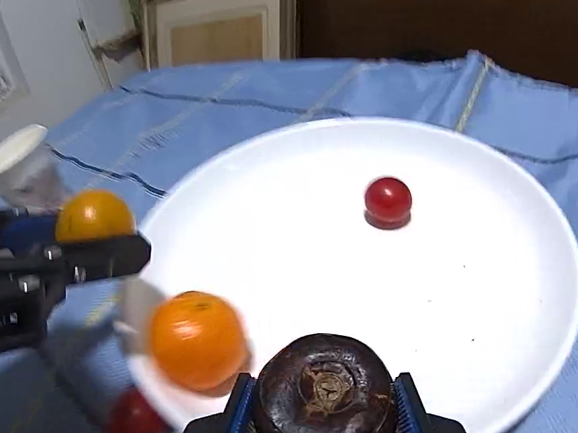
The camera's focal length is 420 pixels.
Taking the dark fruit at (322, 405) as the fixed target, in which direction, right or left, must the orange at (197, 338) travel within the frame?
right
To get the red tomato at (389, 201) to the dark fruit at (322, 405), which way does it have to go in the frame: down or up?
down
In the image, to move the orange at (197, 338) to the red tomato at (389, 201), is the direction down or up?
up
Which direction, right or left, gets the orange at (197, 338) over to the red tomato at (389, 201)?
right
